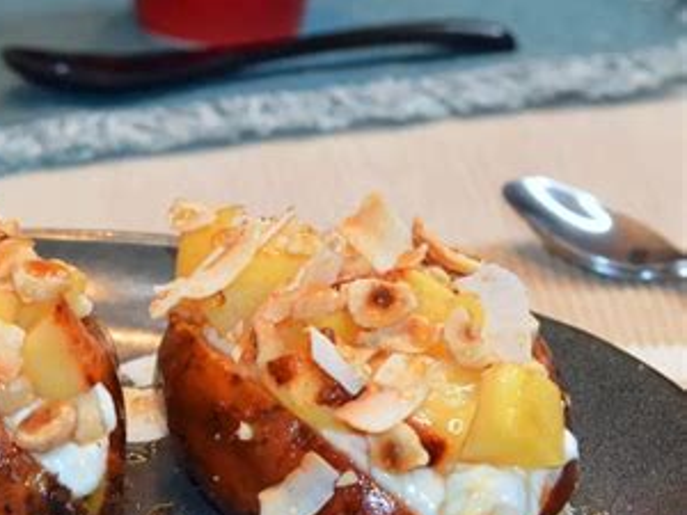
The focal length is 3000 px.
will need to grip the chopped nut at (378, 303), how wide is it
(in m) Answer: 0.010 m
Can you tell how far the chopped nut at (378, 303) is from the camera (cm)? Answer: 64.1 cm
